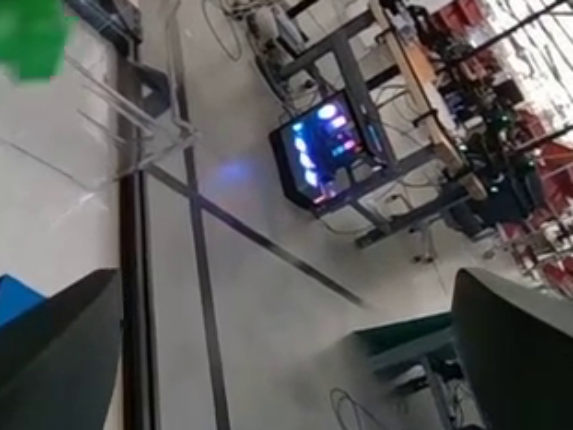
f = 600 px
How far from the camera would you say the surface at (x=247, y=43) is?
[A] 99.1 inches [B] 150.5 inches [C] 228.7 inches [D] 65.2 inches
[B]
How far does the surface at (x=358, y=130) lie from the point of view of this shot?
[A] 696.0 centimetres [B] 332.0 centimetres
[B]
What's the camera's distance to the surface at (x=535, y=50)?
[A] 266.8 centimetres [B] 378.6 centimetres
[B]
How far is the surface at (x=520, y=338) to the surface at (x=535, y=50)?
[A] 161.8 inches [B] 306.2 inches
[A]
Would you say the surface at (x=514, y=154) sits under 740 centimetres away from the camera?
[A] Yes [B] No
[A]
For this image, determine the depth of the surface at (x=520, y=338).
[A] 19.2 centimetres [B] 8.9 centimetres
[B]
